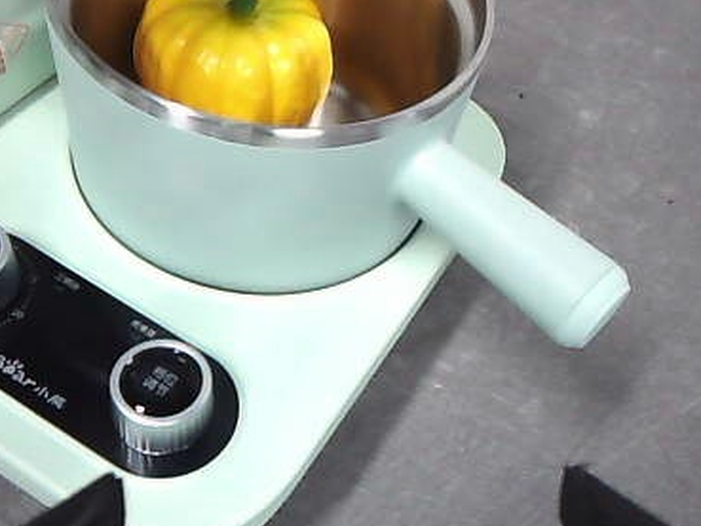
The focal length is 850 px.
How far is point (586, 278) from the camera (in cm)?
26.9
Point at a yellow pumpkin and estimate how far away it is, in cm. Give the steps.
Location: (230, 44)
Edge pixels: (137, 30), (331, 57)
Size in the image = √((331 - 137)² + (57 - 30)²) = 196 px
Physical size ≈ 7.7 cm
Distance = focal length · physical size / size in the image = 850 · 7.7 / 196 = 33.4 cm
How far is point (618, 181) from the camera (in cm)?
47.4
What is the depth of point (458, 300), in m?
0.411
